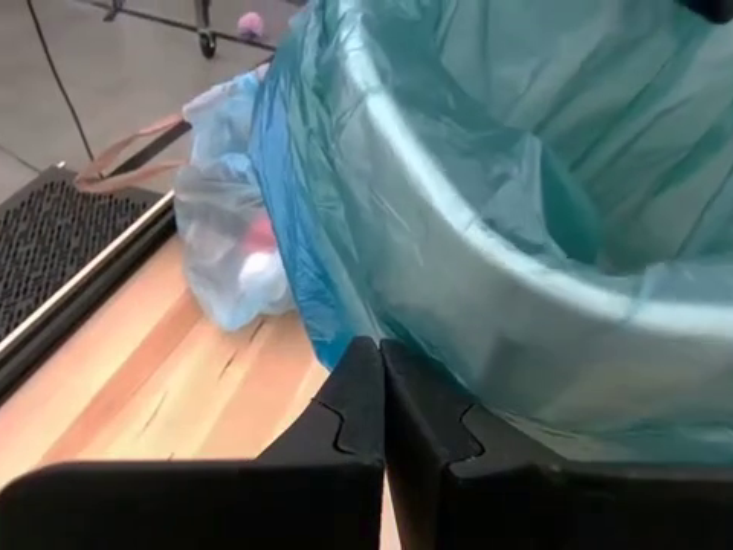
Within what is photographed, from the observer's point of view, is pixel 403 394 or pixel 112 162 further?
pixel 112 162

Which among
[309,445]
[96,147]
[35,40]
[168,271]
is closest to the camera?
[309,445]

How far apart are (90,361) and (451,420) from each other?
375 mm

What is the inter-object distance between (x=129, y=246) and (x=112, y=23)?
296.5 centimetres

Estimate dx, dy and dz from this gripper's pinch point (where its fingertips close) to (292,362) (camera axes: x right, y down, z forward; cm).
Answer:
(-6.3, 5.0, 28.3)

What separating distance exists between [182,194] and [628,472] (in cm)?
44.0

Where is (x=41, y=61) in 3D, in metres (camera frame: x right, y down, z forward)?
(-1.581, -1.038, 2.311)

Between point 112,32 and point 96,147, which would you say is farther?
point 112,32

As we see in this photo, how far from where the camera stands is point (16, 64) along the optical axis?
224.9 cm

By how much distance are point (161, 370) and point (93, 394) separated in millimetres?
49

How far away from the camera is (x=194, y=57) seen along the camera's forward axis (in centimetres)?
258.3

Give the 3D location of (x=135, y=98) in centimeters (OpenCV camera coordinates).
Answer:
(-105.3, -80.1, 219.0)

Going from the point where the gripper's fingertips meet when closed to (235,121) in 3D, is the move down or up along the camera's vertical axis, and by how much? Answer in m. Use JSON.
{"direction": "up", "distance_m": 0.148}

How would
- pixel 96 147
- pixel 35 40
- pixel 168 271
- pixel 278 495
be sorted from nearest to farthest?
pixel 278 495
pixel 168 271
pixel 96 147
pixel 35 40

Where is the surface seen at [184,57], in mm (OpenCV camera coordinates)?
(-967, -1150, 2565)

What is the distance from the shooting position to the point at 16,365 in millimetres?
336

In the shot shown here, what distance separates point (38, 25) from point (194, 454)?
315.6 cm

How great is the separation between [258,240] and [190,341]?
99 mm

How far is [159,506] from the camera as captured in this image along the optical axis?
0.110 ft

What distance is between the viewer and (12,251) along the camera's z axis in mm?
684

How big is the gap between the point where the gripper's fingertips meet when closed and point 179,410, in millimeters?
288

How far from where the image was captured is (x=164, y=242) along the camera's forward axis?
465 mm

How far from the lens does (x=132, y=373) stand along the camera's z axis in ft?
1.195

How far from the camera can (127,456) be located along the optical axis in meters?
0.320

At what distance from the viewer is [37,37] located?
2.488 m

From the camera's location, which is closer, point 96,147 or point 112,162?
point 112,162

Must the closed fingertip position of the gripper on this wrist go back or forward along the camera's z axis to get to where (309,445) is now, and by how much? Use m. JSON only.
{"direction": "back", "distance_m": 0.049}
